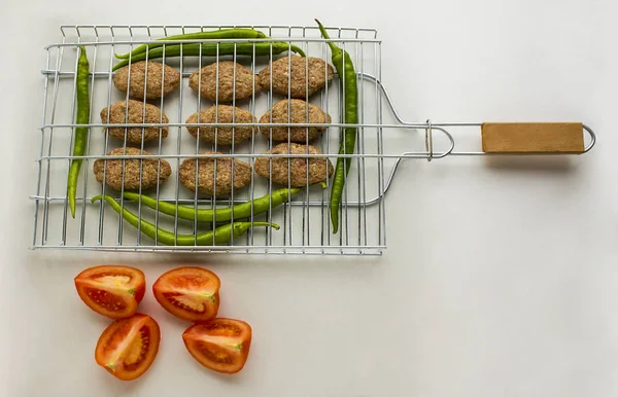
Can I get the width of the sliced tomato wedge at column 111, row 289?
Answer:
Just about 5.0cm.
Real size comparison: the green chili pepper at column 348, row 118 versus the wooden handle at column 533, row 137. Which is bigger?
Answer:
The green chili pepper, I'd say.
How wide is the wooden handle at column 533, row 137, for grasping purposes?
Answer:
It measures about 3.0cm.
